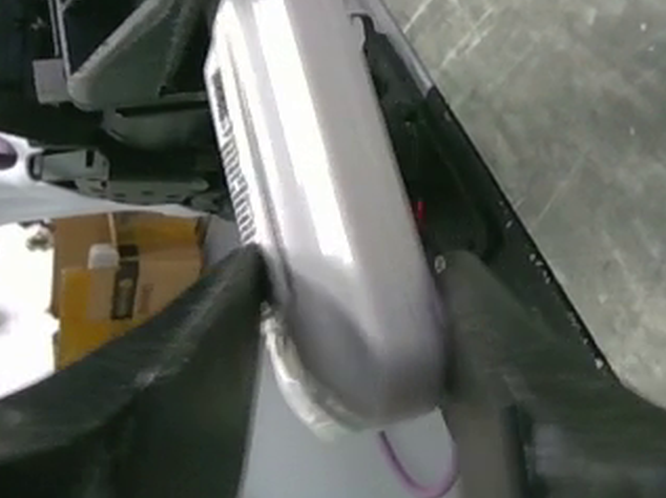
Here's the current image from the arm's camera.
<question>Is the point at (536, 288) out past 20 in from the camera? Reply YES or NO.</question>
<answer>NO</answer>
<question>Need depth of the point at (568, 257) from the camera. Measure in inches.</question>
<answer>15.0</answer>
<question>Say the depth of the point at (213, 475). Measure in inches.</question>
<answer>4.2</answer>
<question>What is the distance between the camera and the point at (59, 478)? Measure in inches.</question>
<answer>2.3</answer>
